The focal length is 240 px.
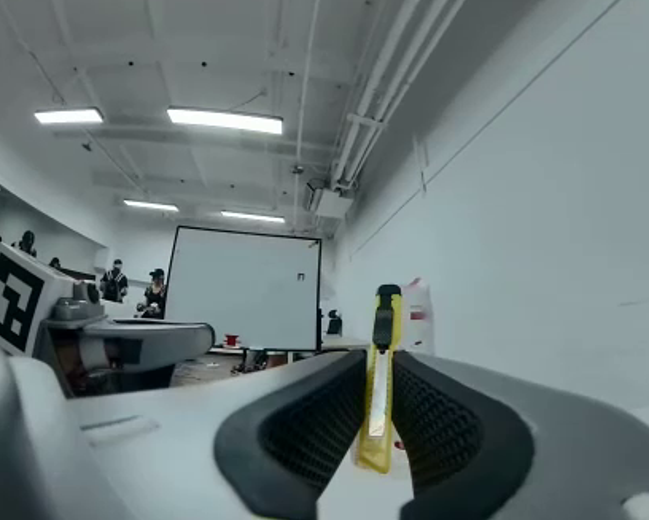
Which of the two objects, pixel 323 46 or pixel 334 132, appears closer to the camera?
pixel 323 46

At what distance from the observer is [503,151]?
91.4 centimetres

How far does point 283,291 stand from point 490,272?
55.26 inches

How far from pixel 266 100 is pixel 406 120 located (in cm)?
173.0

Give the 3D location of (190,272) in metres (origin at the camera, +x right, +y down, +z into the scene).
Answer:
(-1.016, 0.106, 1.780)

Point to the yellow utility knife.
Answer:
(382, 385)

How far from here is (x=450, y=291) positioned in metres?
1.351

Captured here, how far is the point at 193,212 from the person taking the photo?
494.9 centimetres

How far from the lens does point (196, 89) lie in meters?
2.485

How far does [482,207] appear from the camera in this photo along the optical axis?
1.087 meters

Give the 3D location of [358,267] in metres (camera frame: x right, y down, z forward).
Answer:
(0.491, 0.120, 3.471)

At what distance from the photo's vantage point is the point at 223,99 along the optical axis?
2622mm

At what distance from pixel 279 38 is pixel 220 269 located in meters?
2.241

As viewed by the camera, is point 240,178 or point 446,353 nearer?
point 446,353

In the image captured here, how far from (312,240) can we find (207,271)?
833mm

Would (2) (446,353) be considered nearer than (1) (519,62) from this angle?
No

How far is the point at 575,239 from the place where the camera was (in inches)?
22.41

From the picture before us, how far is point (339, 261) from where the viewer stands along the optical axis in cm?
478.1
